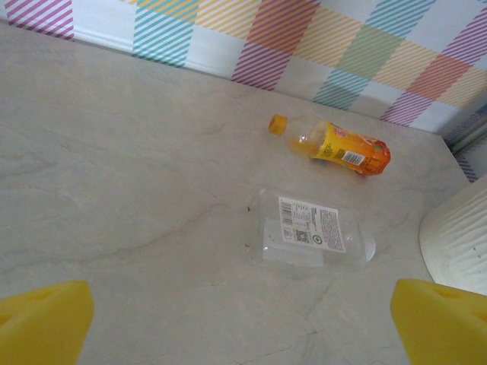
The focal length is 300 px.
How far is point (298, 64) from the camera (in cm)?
53.9
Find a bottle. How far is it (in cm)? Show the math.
Position in the image: (313, 137)
Endpoints: (269, 123), (389, 161)
Apparent size = √((389 − 269)² + (161 − 123)²) = 126 px
Real size ≈ 20.6 cm
Depth = focal length × real size ÷ apparent size = 300 × 20.6 ÷ 126 = 49.0 cm
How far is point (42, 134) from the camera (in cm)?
35.2
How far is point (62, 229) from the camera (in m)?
0.301
